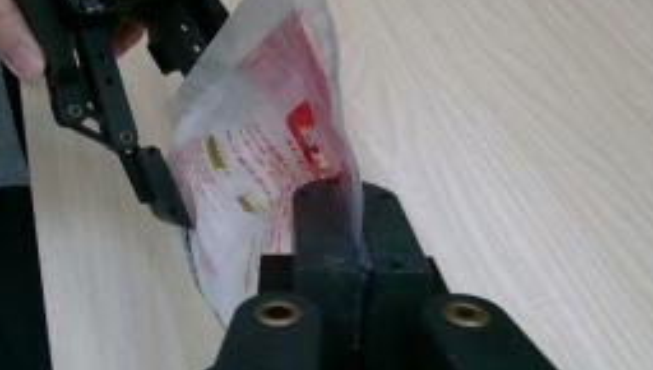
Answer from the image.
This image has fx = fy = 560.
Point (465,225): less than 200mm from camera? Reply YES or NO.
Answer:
NO
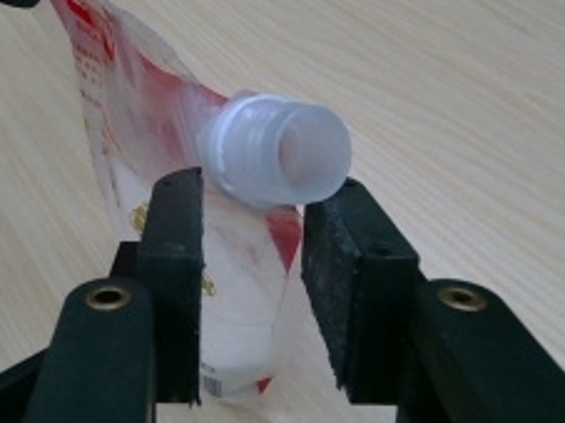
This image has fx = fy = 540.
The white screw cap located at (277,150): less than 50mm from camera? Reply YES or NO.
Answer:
NO
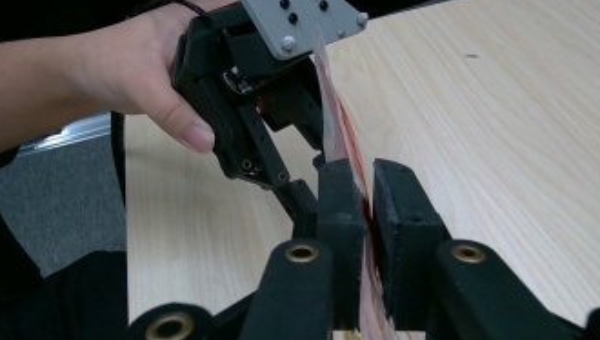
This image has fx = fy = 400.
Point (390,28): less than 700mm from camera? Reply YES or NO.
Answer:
YES
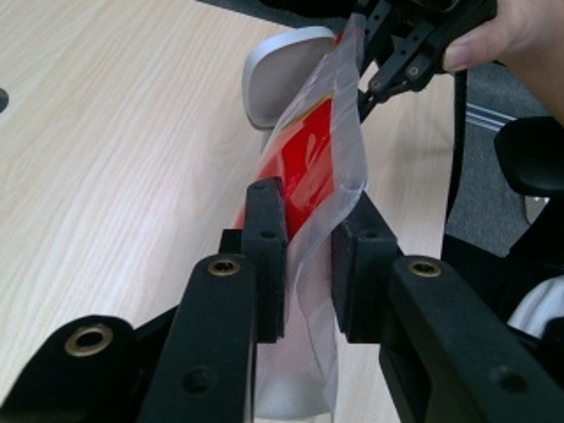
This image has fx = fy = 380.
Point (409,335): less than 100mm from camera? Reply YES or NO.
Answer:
YES
